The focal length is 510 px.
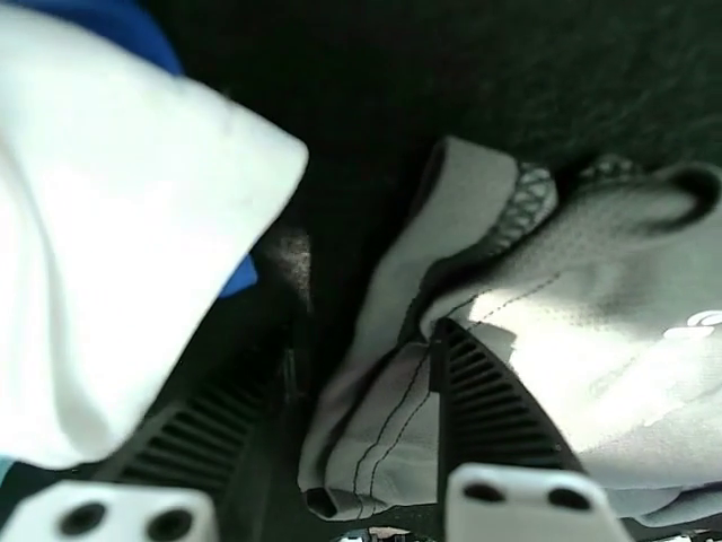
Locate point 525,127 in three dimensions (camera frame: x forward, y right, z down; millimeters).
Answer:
(106, 36, -28)

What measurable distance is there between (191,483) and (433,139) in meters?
0.079

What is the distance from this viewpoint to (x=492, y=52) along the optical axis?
9.5cm

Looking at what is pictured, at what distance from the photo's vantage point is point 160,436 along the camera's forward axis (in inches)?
3.52

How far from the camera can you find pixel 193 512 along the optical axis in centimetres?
7.4

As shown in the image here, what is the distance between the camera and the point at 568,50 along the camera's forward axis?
9.5cm

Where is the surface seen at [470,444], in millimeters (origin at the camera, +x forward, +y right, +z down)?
(90, 21, 32)

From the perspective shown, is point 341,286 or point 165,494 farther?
point 341,286

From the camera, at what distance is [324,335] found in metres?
0.151

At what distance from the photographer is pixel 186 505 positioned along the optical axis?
0.074 m

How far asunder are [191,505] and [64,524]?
0.057 feet

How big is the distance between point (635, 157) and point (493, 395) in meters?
0.061

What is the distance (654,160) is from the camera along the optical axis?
0.370 ft

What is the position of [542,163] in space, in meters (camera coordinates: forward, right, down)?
(0.112, 0.042, -0.022)

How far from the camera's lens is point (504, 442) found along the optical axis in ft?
0.292

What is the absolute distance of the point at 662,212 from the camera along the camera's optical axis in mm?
112

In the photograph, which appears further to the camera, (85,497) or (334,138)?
(334,138)

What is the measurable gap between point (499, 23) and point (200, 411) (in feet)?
0.291

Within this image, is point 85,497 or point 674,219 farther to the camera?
point 674,219

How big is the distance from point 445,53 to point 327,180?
0.036 metres
